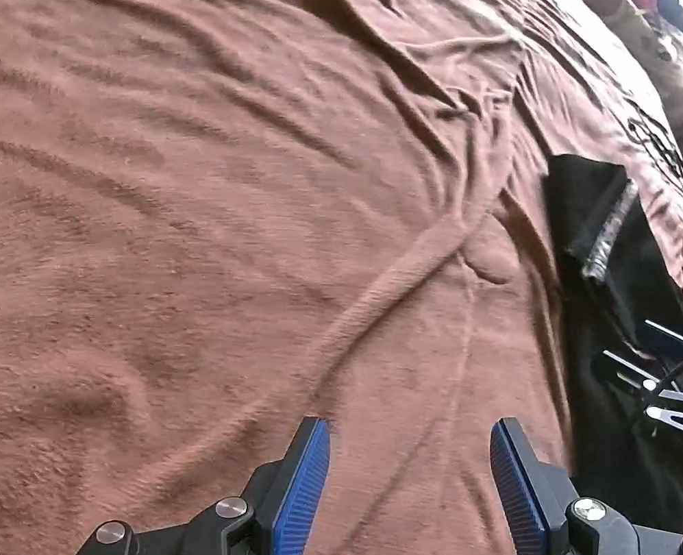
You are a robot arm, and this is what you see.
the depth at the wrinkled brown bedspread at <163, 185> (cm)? 15.9 cm
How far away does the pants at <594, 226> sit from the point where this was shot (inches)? 11.1 in
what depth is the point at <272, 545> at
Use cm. 6.6 cm
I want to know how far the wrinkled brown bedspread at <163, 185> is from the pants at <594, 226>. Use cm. 29.5 cm
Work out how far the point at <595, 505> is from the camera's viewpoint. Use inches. 2.5 in
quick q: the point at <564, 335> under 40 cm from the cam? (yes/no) yes
